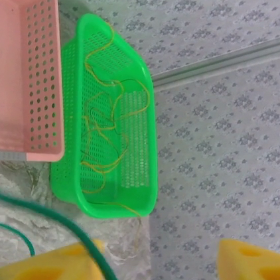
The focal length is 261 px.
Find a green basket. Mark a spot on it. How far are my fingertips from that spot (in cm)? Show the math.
Where the fingertips would meet: at (159, 252), depth ≈ 9.3 cm
Green basket: at (140, 69), depth ≈ 63.7 cm
Forward = object depth - fingertip depth = 63.7 - 9.3 = 54.4 cm
Right of the fingertips ≈ -3.9 cm
Down from the fingertips ≈ -24.5 cm
Distance = √(forward² + right² + down²) = √(54.4² + (-3.9)² + (-24.5)²) = 59.8 cm
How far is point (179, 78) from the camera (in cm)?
84.6
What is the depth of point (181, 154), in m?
0.818
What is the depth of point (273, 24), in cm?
65.0
